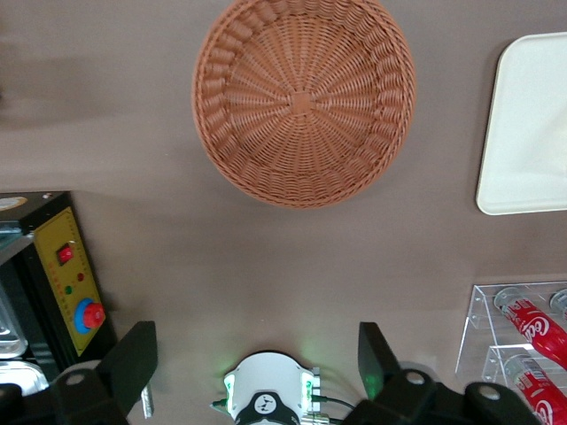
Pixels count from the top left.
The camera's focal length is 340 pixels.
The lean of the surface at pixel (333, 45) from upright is 88°.
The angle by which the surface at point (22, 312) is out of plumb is 87°.
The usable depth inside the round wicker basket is 0.05 meters.
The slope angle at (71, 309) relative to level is 88°.
